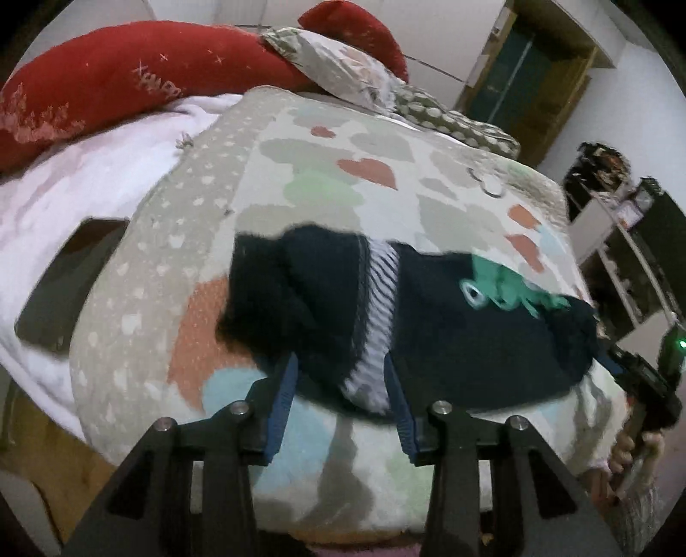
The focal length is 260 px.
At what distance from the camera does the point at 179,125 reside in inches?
13.63

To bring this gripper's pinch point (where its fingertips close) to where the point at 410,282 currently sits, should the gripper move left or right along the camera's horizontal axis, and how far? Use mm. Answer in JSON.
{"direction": "right", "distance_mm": 54}

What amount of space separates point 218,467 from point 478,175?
2.076ft

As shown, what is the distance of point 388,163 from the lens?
1.293 feet

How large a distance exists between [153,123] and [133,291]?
427mm

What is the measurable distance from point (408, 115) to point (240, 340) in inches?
29.09

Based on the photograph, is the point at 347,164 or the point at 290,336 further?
the point at 347,164

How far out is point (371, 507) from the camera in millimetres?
130

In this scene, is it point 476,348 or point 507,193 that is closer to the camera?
point 476,348

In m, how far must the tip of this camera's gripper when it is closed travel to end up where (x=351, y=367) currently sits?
0.032

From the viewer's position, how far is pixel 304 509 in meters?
0.118

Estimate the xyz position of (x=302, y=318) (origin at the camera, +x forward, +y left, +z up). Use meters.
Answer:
(0.157, 0.023, -0.018)

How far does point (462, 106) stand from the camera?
2081 mm

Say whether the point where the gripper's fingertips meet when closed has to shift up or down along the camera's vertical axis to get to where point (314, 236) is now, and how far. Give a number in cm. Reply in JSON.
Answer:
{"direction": "up", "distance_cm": 6.9}

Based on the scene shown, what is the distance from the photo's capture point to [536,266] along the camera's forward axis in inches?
13.85

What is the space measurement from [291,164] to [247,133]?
11.3cm

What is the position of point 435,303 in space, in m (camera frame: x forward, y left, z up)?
(0.210, -0.079, -0.013)

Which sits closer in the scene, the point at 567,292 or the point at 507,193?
the point at 567,292

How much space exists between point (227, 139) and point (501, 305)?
41.7cm

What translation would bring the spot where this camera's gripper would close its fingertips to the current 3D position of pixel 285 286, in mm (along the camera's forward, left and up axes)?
(29, 34, 36)

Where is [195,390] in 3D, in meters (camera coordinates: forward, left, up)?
(0.138, 0.091, -0.064)

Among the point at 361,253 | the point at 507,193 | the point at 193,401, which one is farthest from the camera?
the point at 507,193

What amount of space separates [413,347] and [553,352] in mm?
216

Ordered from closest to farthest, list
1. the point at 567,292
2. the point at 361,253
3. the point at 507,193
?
the point at 361,253, the point at 567,292, the point at 507,193

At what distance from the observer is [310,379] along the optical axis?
0.165 meters

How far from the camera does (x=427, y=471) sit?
15.3cm

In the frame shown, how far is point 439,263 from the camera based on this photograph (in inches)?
9.77
